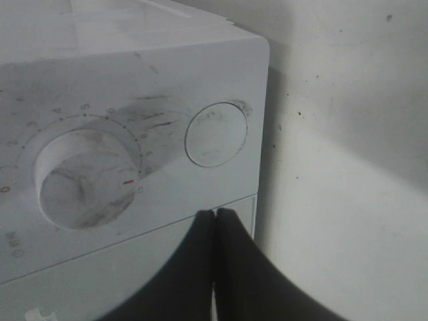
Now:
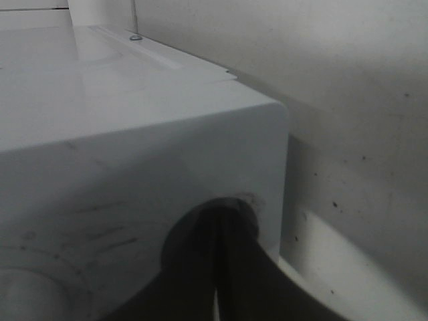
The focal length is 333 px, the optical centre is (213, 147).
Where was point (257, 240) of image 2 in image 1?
[246, 137]
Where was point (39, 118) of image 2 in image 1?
[111, 40]
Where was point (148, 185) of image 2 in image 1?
[178, 86]
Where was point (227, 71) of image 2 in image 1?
[226, 19]
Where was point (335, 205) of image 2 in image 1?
[299, 114]
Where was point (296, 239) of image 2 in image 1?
[274, 147]
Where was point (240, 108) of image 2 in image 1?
[237, 39]
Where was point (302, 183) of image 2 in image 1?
[279, 103]
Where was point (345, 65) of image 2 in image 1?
[307, 13]
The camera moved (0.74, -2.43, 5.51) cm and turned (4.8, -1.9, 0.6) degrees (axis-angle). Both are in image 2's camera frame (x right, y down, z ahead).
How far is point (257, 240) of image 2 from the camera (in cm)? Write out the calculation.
In image 1: (246, 137)
Lens distortion: small
Without the rotation = (246, 137) rotated by (-4.8, 1.9, -0.6) degrees = (257, 165)
Parallax in y = 165 - 240 = -75 px
Pixels from centre = 165 - 147 = 18 px
Depth = (focal length × move down - pixels from centre × move ahead) / parallax = (333 × (-2.43) - 18 × 5.51) / (-75) = (-809.19 - 99.18) / (-75) = -908.37 / (-75) = 12.1 cm
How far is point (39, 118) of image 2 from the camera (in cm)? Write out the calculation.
In image 1: (111, 40)
Lens distortion: small
Without the rotation = (111, 40) rotated by (-4.8, 1.9, -0.6) degrees = (124, 72)
Parallax in x = 124 - 39 = 85 px
Pixels from centre = 124 - 213 = -89 px
Depth = (focal length × move right - pixels from centre × move ahead) / parallax = (333 × 0.74 - (-89) × 5.51) / 85 = (246.42 - (-490.39)) / 85 = 736.81 / 85 = 8.7 cm
